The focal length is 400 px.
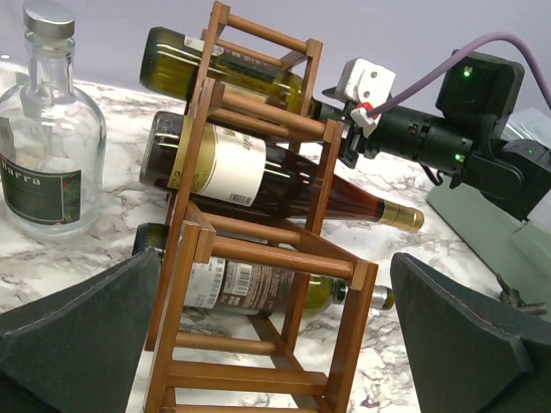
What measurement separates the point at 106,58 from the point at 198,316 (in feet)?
1.40

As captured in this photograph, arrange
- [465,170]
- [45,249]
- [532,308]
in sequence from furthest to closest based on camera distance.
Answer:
[532,308], [45,249], [465,170]

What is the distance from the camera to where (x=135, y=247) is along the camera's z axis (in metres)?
0.35

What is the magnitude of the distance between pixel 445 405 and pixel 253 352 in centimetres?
27.6

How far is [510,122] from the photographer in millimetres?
640

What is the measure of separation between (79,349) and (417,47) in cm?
75.0

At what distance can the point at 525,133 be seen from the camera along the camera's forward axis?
0.63 meters

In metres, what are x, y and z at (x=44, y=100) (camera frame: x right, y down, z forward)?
(-0.196, -0.090, 0.341)

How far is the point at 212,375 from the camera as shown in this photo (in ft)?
0.84

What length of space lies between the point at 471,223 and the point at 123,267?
0.71 metres

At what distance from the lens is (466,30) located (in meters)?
0.69

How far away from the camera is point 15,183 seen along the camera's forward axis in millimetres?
375

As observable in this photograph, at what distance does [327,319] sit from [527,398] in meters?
0.47

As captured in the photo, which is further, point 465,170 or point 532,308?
point 532,308

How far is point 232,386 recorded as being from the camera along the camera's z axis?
256mm

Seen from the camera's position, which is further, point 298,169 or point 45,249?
point 45,249

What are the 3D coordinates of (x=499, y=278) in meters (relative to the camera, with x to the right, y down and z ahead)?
(0.391, 0.127, 0.667)

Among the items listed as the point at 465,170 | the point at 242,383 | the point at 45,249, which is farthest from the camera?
the point at 45,249

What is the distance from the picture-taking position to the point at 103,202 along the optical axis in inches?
19.64

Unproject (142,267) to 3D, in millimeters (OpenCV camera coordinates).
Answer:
(-45, 21, 135)

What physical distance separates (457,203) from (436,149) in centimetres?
35.1

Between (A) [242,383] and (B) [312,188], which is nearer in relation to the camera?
(A) [242,383]

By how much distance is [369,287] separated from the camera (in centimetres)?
25.9
